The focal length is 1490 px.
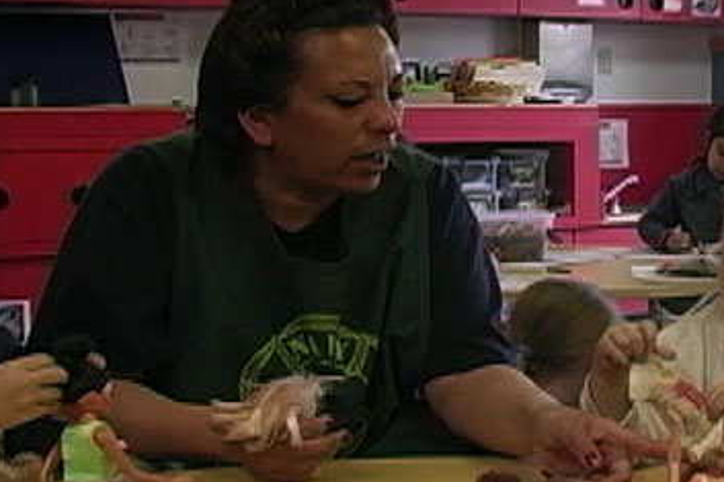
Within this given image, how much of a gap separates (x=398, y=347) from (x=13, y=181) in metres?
2.54

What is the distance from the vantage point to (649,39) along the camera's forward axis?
6.29 metres

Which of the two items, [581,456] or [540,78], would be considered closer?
[581,456]

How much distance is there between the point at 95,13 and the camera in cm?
479

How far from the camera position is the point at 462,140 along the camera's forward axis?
5125 mm

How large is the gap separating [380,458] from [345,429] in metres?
0.05

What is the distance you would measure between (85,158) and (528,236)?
1.28 metres

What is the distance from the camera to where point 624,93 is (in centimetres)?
620

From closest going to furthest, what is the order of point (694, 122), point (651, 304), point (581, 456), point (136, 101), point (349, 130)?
point (581, 456) < point (349, 130) < point (651, 304) < point (136, 101) < point (694, 122)

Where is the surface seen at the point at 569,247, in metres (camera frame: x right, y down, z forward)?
(0.67, 0.02, 4.85)

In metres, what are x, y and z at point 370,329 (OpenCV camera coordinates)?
(0.01, 0.10, 1.77)

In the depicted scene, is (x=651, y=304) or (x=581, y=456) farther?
(x=651, y=304)

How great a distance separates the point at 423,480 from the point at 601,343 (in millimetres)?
304

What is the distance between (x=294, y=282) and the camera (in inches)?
69.1

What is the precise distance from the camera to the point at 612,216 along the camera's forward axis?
5.80 m

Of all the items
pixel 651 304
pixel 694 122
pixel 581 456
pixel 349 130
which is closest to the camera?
pixel 581 456

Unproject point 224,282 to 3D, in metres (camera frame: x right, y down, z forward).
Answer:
(-0.16, 0.05, 1.74)

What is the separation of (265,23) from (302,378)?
469 mm

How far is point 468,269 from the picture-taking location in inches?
72.7

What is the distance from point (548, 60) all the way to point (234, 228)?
4.17 meters

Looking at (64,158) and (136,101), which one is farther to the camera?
(136,101)

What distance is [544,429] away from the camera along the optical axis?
157cm

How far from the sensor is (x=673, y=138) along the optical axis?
6.33m
